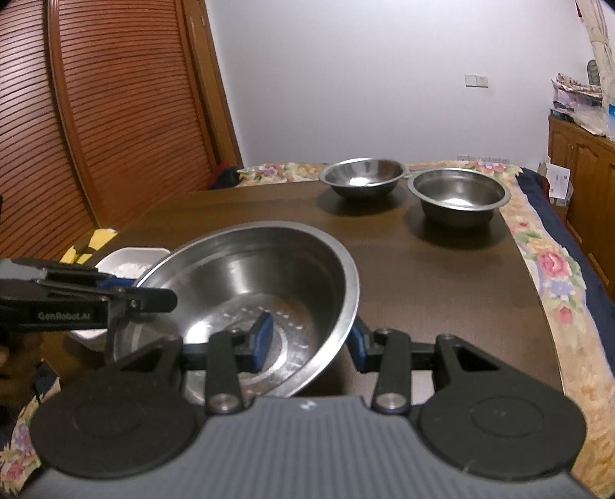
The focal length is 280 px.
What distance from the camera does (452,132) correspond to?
1743mm

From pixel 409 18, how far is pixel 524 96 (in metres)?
0.980

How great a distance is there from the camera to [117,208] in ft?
2.889

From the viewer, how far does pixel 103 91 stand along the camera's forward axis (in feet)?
2.370

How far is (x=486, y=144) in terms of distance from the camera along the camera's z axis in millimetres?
1681

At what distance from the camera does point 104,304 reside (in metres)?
0.136

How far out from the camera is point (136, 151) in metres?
0.931

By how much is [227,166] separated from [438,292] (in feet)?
4.473

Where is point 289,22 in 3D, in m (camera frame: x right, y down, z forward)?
(-0.152, -1.748, 1.654)

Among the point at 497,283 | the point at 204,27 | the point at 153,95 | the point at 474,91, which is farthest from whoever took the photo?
the point at 204,27

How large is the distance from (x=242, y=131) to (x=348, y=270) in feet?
8.245

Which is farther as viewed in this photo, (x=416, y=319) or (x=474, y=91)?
(x=474, y=91)

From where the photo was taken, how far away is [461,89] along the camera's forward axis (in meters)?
1.544

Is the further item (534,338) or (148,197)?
(148,197)

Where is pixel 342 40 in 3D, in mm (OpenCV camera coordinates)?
(240, -1527, 1633)

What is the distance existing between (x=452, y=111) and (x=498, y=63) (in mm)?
550

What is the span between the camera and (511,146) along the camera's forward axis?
159.7 centimetres

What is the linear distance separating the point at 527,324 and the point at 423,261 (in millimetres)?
123

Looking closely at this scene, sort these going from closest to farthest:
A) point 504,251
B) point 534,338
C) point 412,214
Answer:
1. point 534,338
2. point 504,251
3. point 412,214

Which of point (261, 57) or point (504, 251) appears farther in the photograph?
point (261, 57)

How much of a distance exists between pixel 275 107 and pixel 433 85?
1.259 m

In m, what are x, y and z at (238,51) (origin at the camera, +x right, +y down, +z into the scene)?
(-0.596, -1.679, 1.904)

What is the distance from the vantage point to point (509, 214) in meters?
0.792
